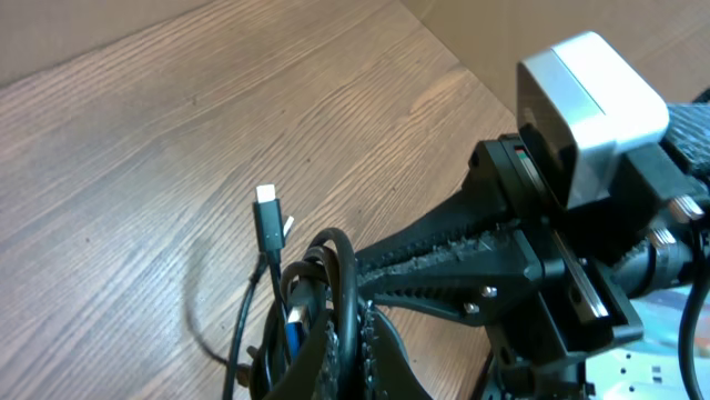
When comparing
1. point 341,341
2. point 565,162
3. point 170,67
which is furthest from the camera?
point 170,67

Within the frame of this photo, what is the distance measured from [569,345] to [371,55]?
69.6 cm

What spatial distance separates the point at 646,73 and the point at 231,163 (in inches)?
30.04

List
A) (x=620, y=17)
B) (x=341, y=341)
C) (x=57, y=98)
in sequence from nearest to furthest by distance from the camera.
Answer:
(x=341, y=341)
(x=57, y=98)
(x=620, y=17)

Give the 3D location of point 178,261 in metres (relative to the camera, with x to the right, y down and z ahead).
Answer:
(-0.221, 0.076, 0.445)

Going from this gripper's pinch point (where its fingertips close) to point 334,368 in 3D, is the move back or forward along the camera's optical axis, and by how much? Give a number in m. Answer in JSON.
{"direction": "back", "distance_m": 0.026}

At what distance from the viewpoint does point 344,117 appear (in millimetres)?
646

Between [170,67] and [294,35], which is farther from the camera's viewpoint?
[294,35]

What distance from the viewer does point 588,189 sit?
116 mm

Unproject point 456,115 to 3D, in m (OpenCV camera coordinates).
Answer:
(0.217, -0.185, 0.781)

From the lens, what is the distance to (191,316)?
0.429m

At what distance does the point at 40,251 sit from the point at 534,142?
0.493 metres

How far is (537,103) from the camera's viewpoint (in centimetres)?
11.9

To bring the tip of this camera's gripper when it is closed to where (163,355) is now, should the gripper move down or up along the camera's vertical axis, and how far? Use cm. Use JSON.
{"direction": "down", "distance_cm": 14.0}

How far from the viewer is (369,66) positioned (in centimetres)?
72.6

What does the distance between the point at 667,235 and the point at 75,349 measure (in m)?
0.501

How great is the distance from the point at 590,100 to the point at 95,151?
0.532m

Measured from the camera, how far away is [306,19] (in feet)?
2.308

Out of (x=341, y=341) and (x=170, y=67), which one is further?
(x=170, y=67)

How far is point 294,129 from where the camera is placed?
1.945 feet

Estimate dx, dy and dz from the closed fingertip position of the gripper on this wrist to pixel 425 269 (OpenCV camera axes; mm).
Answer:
(29, -6, 52)

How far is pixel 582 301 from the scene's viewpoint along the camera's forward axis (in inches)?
5.32

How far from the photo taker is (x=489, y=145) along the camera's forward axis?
17.1cm

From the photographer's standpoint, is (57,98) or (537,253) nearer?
(537,253)

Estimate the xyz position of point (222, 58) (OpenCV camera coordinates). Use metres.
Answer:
(-0.219, -0.232, 0.586)

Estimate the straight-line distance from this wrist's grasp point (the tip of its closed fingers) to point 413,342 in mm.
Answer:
483

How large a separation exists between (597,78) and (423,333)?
50.6 centimetres
